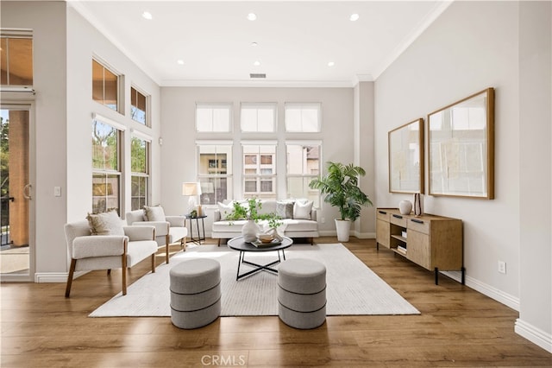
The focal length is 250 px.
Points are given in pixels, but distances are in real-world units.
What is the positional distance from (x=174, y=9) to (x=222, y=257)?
12.1ft

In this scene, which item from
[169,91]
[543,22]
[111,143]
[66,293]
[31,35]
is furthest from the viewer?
[169,91]

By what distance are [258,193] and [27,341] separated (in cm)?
447

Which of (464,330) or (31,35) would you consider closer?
(464,330)

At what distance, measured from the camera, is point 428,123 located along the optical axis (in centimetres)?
368

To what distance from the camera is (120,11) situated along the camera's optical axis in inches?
138

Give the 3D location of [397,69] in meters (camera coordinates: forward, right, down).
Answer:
(4.64, 2.21, -2.09)

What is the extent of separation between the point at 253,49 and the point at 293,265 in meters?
3.83

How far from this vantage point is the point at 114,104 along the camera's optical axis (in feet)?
14.4

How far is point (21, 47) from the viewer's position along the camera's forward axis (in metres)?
3.29

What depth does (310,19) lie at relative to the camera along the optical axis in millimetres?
3672

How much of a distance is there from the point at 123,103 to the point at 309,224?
407 centimetres

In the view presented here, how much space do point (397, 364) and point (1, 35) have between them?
18.3ft

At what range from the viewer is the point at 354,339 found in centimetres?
199

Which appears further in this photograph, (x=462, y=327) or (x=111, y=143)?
(x=111, y=143)

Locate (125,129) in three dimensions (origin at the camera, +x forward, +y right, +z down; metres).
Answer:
(4.51, -2.67, -0.97)

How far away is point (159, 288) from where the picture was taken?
2.98 meters

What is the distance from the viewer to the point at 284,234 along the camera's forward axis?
5066 mm

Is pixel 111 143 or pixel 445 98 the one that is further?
pixel 111 143

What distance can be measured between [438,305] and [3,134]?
17.9 ft

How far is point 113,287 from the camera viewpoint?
303 centimetres

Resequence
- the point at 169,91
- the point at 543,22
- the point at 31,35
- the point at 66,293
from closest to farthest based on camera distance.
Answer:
the point at 543,22
the point at 66,293
the point at 31,35
the point at 169,91

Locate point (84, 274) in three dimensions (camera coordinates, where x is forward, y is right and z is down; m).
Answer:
(3.40, -2.57, 1.21)
